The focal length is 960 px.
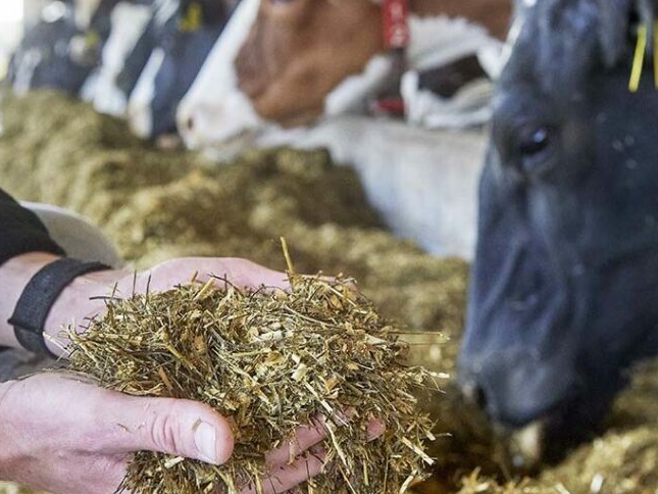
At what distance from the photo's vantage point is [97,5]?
11.7 metres

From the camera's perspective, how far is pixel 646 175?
197 centimetres

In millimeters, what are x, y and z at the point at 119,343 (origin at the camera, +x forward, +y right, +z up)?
(1030, -223, -103)

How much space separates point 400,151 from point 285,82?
0.70 meters

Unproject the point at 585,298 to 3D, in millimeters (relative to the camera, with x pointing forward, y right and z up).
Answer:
(2044, 548, -110)

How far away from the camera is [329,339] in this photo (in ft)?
3.30

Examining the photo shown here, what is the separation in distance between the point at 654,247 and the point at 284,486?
1.22 m

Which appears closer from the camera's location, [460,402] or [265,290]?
[265,290]

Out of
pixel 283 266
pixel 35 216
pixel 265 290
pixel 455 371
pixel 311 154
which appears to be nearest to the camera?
pixel 265 290

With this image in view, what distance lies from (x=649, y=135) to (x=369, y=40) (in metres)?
2.23

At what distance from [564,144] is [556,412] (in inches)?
23.3

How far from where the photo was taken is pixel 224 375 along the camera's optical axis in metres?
1.00

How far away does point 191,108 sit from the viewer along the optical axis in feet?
14.0

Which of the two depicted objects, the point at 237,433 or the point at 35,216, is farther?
the point at 35,216

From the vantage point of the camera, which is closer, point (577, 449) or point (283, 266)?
point (577, 449)

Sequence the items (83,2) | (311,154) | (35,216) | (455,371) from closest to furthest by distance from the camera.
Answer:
(35,216) < (455,371) < (311,154) < (83,2)

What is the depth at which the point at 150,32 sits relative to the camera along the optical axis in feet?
26.0

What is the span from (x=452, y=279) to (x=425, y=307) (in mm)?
390

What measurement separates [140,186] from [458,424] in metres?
2.57

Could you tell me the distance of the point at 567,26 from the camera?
6.42ft

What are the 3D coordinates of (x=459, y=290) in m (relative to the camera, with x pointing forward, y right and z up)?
(3.23, 0.44, -0.15)

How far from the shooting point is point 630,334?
206cm

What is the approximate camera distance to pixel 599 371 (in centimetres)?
209
